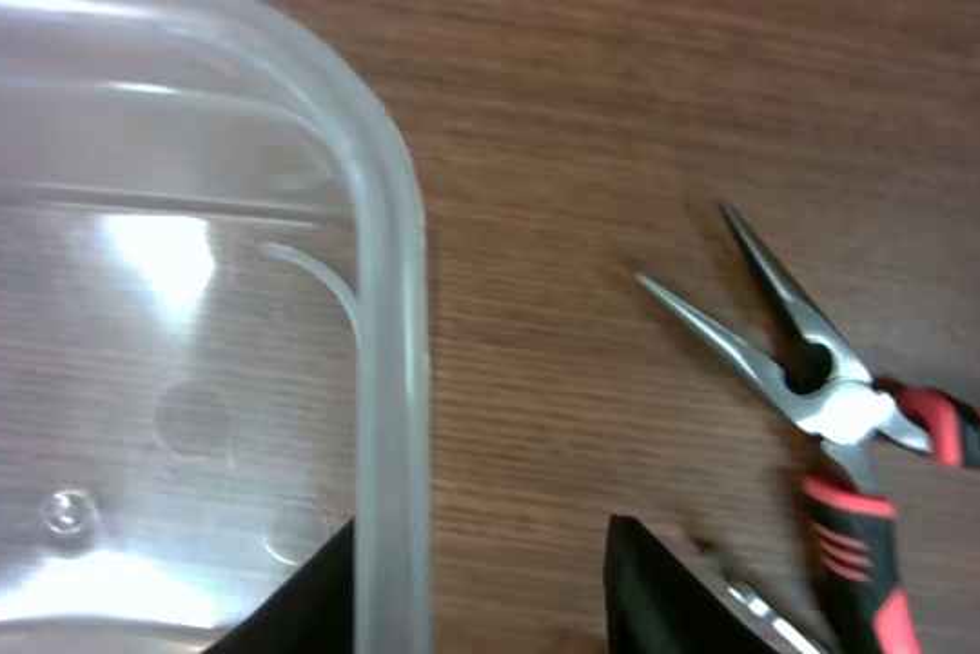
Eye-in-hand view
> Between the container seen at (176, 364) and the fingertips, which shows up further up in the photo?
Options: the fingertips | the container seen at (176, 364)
the container seen at (176, 364)
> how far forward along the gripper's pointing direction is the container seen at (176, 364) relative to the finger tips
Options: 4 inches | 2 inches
2 inches
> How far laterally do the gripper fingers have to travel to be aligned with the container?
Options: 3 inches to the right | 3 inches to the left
3 inches to the left
